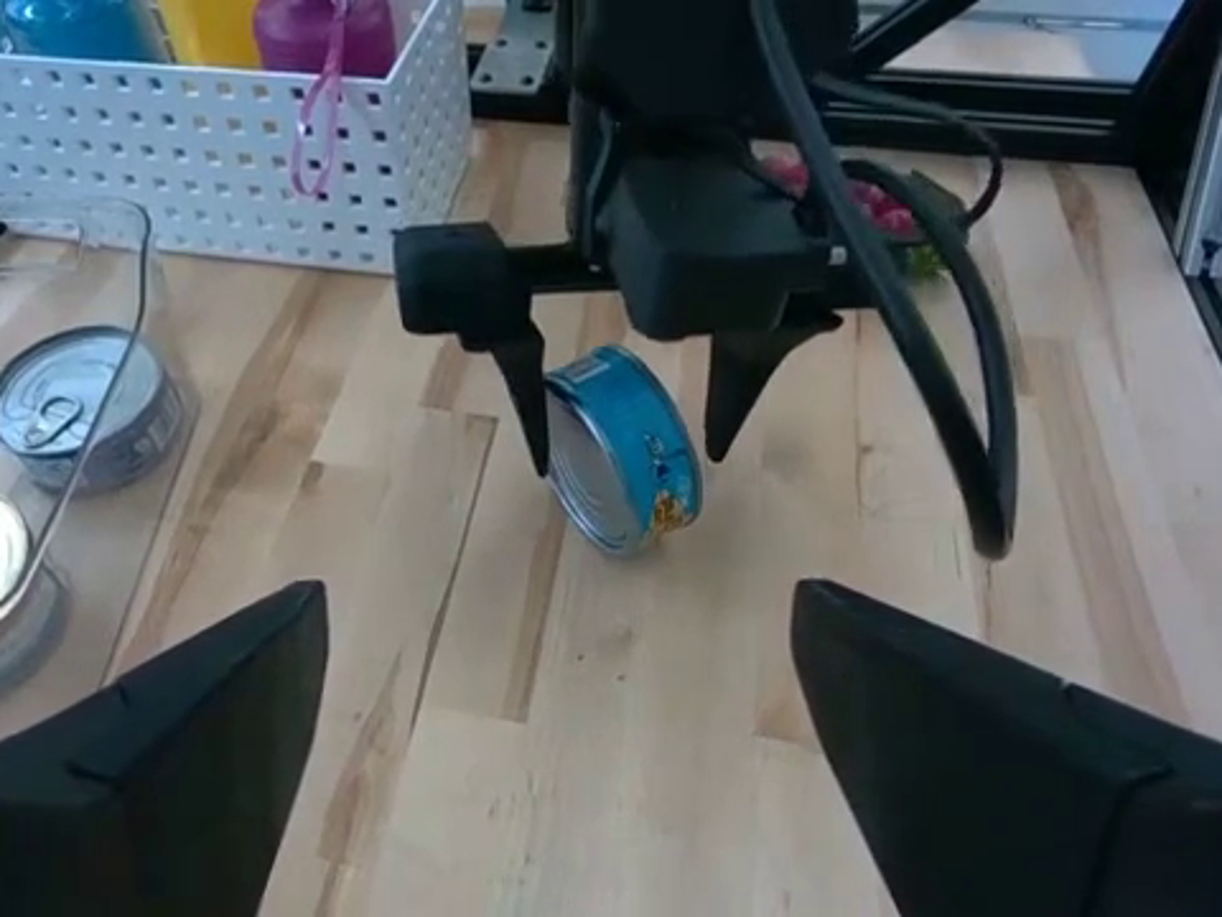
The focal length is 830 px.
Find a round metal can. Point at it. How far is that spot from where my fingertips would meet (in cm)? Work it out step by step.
Where the fingertips would meet: at (567, 610), depth: about 11.0 cm
Round metal can: at (627, 480), depth: about 31.6 cm
Ahead = object depth - fingertip depth = 31.6 - 11.0 = 20.6 cm
Right of the fingertips: about 4.2 cm
Down from the fingertips: about -1.4 cm
Straight-line distance = sqrt(ahead^2 + right^2 + down^2) = sqrt(20.6^2 + 4.2^2 + (-1.4)^2) = 21.1 cm
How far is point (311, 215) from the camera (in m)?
0.471
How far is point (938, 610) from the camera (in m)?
0.347
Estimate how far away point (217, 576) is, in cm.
37.4
